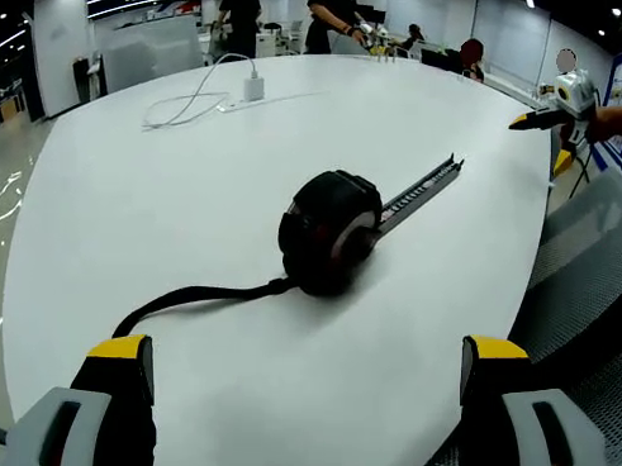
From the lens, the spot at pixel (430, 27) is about 3987 mm away.
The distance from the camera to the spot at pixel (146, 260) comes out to 223 mm.
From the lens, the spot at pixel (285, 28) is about 4753 mm away.
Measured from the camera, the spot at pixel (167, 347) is 168 mm away.
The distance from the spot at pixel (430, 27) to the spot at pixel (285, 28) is 3212 mm.
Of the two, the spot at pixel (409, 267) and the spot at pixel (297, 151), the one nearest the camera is the spot at pixel (409, 267).
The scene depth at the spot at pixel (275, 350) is 178 mm.
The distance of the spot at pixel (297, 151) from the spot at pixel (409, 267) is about 237 mm.
